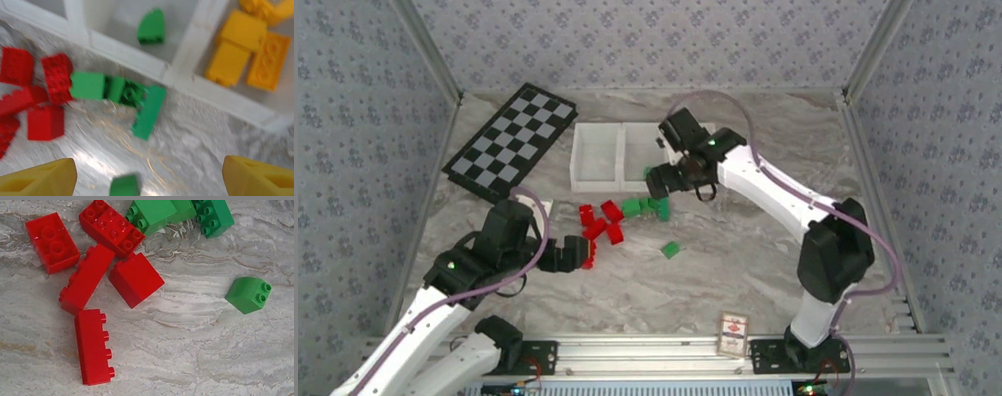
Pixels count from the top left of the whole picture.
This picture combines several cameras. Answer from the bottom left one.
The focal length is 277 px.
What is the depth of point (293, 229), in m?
0.380
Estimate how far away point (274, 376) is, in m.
0.317
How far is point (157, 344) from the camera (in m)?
0.283
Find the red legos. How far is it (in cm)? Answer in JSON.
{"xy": [136, 281], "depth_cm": 25.7}
